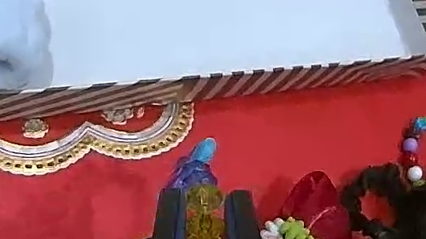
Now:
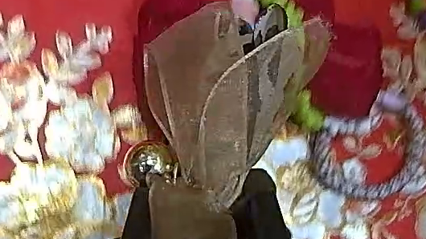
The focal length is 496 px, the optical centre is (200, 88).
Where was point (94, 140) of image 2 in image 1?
out of view
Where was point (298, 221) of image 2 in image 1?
out of view
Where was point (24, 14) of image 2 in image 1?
out of view
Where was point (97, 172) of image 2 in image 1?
out of view
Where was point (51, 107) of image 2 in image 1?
out of view
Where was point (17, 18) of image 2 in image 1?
out of view
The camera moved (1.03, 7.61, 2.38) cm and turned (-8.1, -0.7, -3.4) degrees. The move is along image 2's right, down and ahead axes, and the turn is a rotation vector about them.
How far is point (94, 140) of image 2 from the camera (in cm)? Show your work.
Match in image 1: out of view, so can't triangulate
Depth by eye ~ 19.1 cm
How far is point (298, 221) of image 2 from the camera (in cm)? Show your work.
Match in image 1: out of view, so can't triangulate
Depth by eye ~ 20.7 cm
